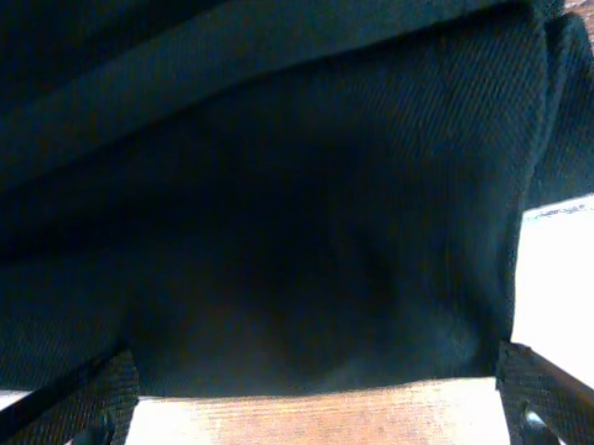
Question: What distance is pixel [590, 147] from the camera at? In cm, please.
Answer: 8.8 cm

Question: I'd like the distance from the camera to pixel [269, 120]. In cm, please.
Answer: 9.3 cm

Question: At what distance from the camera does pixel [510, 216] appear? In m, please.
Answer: 0.093 m

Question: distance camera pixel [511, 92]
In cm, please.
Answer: 8.2 cm

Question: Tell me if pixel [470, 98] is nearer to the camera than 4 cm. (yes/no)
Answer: no

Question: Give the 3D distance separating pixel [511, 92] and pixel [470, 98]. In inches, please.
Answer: 0.3 in

